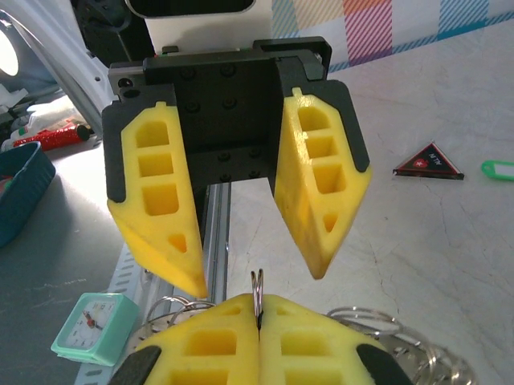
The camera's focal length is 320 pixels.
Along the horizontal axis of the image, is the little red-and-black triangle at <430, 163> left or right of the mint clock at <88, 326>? Right
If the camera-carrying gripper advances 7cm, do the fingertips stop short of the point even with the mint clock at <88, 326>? Yes
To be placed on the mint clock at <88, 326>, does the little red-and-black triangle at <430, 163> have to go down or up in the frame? Down
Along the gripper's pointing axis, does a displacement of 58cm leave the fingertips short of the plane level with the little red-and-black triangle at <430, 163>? No
